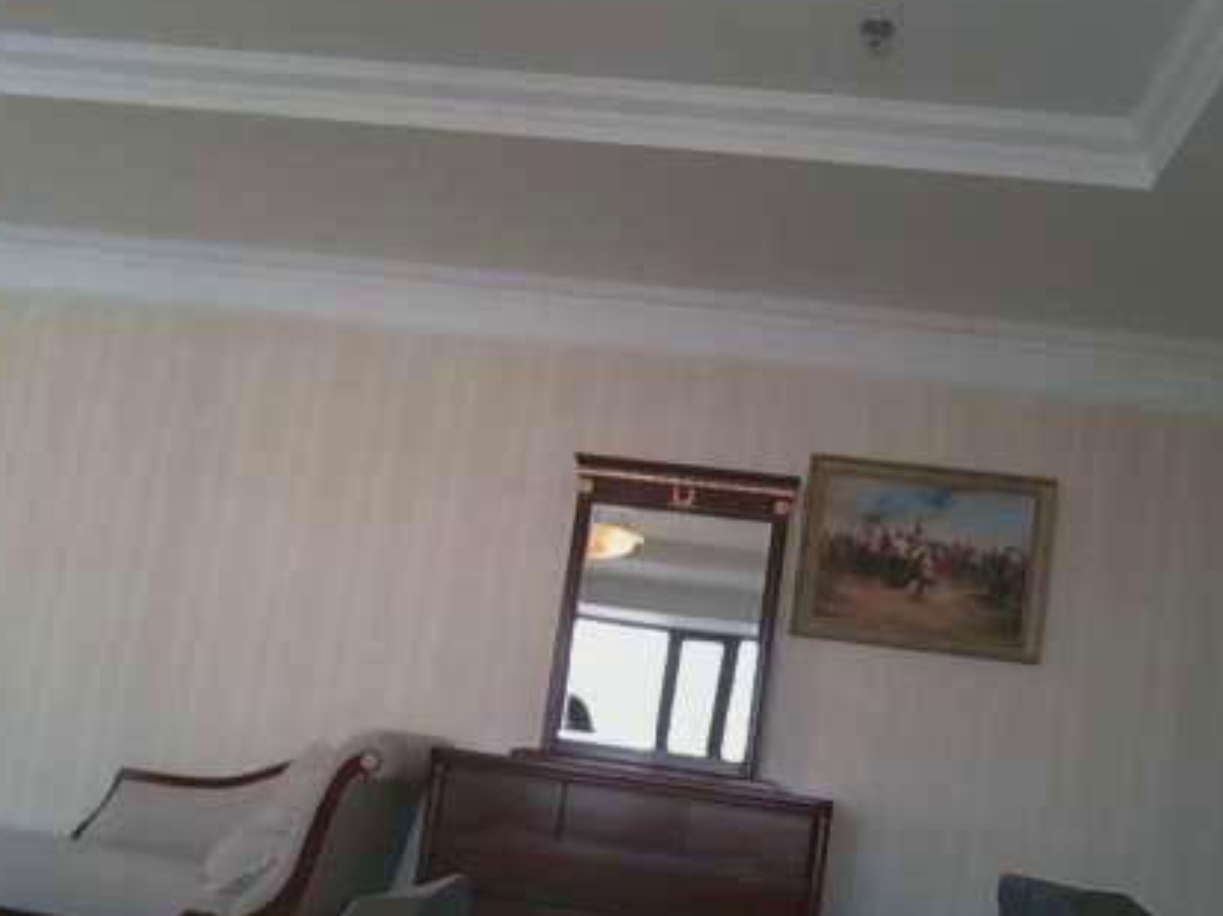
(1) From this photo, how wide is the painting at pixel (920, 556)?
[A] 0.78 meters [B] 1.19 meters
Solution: A
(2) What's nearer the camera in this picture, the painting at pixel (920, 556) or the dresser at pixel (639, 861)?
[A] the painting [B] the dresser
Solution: B
